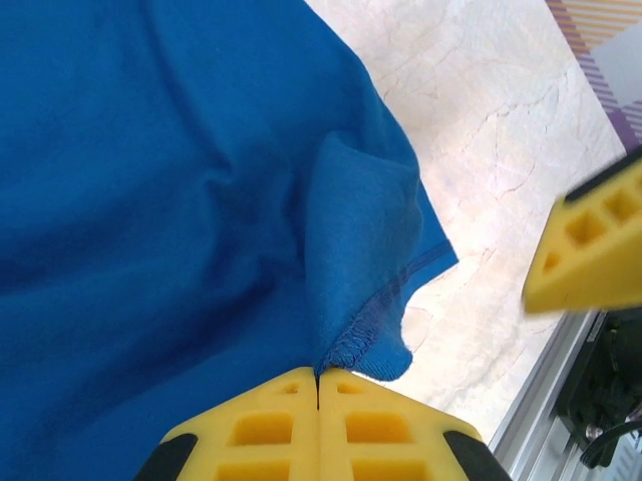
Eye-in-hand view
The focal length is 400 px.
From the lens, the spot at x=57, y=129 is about 0.183 metres away.
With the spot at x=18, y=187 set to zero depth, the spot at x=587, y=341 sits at 0.184 metres.
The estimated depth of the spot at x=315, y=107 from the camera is 0.248 metres.
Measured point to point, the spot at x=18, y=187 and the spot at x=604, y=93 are 0.646 metres apart.
